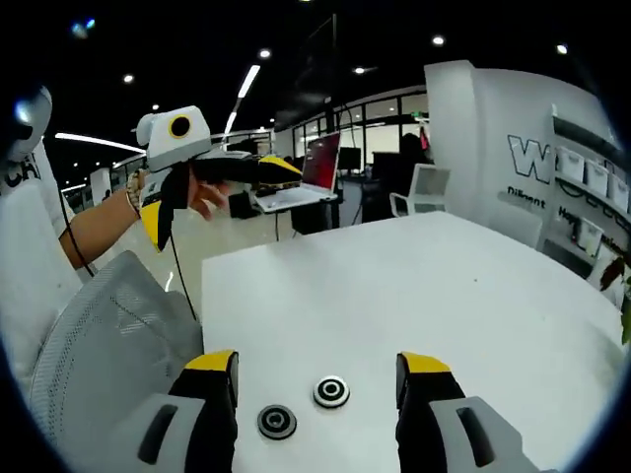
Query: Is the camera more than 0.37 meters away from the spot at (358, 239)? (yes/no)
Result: Yes
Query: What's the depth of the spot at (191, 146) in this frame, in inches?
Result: About 6.9 inches
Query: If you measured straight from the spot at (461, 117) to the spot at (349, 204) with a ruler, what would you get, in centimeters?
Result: About 162.3 centimeters
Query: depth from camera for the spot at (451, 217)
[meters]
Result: About 0.891 meters
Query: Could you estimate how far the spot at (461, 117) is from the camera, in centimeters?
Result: About 145.2 centimeters
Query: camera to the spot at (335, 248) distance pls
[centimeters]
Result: About 58.7 centimeters
